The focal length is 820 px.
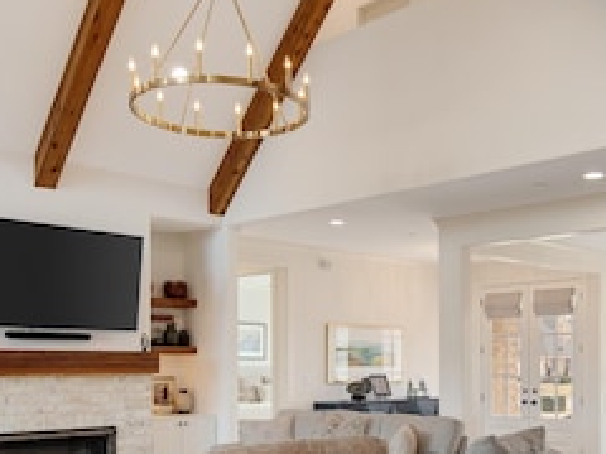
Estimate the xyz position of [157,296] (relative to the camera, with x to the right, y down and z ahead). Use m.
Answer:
(-1.42, 0.72, 8.35)

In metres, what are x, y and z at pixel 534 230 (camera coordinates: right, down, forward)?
(2.01, 0.04, 7.01)

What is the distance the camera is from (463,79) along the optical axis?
610 centimetres

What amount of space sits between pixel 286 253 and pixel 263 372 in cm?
143

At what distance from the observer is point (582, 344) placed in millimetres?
9361

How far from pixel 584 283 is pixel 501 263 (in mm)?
1130

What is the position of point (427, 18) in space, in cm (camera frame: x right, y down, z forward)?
(96, -154, 642)

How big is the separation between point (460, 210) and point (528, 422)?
12.1 feet

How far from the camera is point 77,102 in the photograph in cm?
652

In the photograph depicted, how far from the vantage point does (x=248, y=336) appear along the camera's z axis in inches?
390

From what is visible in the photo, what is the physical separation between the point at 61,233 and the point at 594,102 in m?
4.23

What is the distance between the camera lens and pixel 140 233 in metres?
7.48

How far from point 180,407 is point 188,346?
2.04 ft

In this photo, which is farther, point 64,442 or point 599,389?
point 599,389

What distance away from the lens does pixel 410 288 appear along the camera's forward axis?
11074 millimetres

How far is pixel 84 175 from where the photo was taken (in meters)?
7.30

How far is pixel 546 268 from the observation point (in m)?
9.42

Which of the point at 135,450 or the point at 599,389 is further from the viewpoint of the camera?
the point at 599,389

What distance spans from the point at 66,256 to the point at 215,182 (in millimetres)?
1706

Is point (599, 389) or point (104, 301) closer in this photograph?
point (104, 301)

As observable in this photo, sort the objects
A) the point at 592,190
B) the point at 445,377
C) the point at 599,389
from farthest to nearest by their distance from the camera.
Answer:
the point at 599,389 > the point at 445,377 > the point at 592,190

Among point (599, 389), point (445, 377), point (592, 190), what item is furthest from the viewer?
point (599, 389)

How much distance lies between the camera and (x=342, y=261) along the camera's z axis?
33.6 feet
